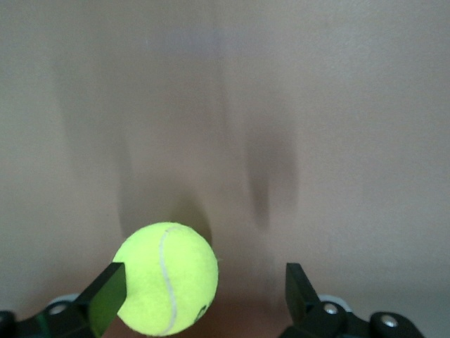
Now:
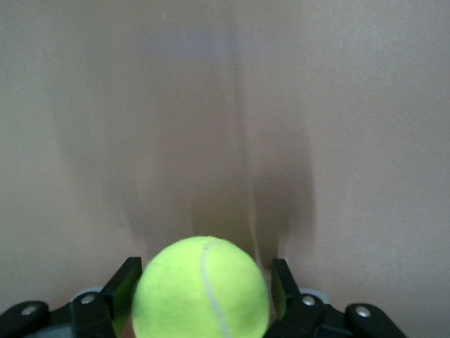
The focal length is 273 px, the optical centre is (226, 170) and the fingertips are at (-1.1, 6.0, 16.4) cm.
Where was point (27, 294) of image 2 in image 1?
[22, 282]
